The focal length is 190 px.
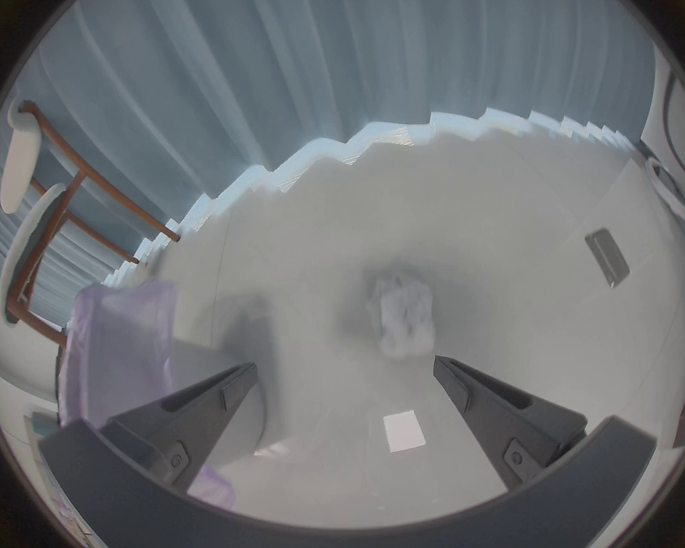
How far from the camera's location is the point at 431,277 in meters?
0.27

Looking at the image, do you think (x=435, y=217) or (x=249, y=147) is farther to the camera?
(x=249, y=147)

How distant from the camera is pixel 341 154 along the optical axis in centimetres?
48.2

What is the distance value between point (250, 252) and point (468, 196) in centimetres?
46.7

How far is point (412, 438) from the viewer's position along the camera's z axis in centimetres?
18.6

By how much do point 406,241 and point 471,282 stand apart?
0.402 feet

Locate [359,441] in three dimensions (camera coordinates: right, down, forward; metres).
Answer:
(0.021, 0.216, 0.200)

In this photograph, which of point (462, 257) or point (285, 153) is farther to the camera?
point (285, 153)

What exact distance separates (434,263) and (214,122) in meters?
0.62

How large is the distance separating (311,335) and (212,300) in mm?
255

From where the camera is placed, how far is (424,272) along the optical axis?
27.9 cm

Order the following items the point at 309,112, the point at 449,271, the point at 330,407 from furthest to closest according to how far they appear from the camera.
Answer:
the point at 309,112
the point at 449,271
the point at 330,407

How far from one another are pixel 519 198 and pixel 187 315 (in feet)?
2.51

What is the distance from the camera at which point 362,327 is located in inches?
10.59

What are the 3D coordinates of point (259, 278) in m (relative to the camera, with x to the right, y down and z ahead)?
(-0.162, 0.009, 0.361)

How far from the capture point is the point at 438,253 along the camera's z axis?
0.934 feet

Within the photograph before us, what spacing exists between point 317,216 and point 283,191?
164 mm

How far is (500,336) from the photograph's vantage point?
20.7 centimetres

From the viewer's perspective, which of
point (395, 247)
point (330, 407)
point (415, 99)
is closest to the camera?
point (330, 407)

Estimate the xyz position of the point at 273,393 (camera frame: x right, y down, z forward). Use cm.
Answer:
(-10.5, 18.1, 25.8)

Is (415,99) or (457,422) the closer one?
(457,422)

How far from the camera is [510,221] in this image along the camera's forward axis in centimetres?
27.0

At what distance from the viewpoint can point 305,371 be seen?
0.860ft
